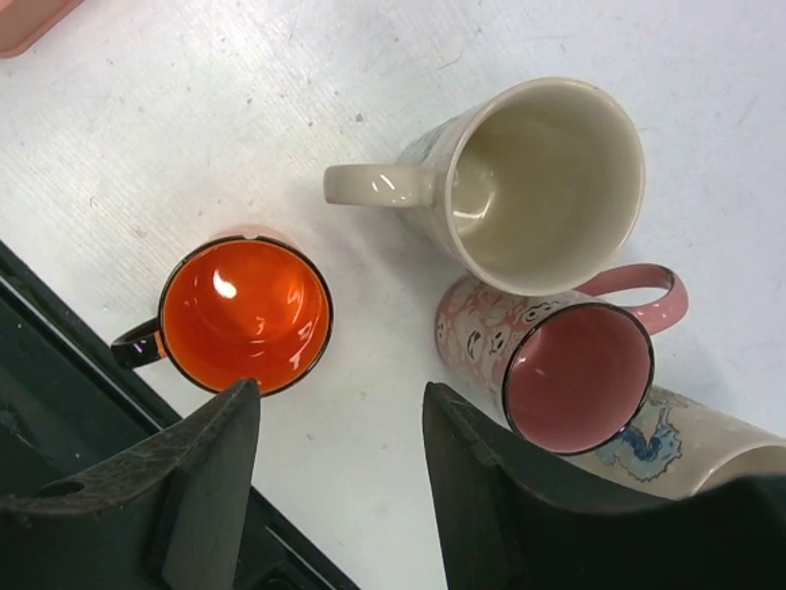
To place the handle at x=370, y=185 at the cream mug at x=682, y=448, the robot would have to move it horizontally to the right in the image.
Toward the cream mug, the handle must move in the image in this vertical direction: down.
